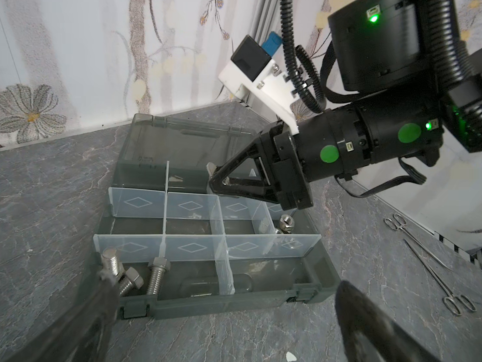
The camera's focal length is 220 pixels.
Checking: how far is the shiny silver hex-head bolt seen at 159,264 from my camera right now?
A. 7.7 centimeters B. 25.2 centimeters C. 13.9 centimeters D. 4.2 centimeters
B.
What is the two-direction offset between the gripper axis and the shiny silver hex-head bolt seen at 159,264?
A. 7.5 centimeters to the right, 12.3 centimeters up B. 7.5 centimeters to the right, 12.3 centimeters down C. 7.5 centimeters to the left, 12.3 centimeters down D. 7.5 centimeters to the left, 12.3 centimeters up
C.
